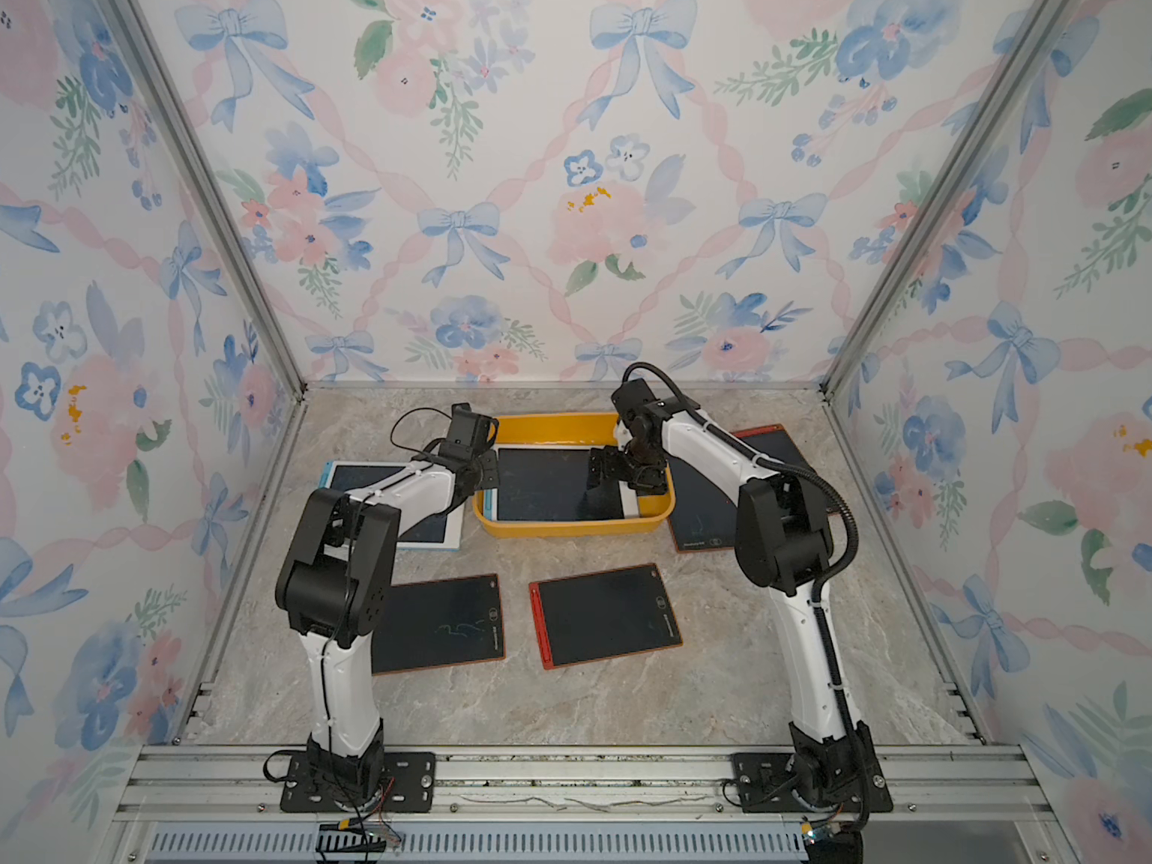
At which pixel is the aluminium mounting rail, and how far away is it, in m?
(477, 786), 0.768 m
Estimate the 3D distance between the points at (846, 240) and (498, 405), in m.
0.721
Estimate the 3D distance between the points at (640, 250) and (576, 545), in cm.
54.5
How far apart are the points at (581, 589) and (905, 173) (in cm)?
86.6
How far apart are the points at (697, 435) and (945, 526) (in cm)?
52.8
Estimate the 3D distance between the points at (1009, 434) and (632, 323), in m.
0.634
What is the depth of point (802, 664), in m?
0.648
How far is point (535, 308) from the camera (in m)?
1.115
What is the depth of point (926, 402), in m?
0.977
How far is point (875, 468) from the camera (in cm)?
112.2
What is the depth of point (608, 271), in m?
1.054
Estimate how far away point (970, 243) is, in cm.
88.7
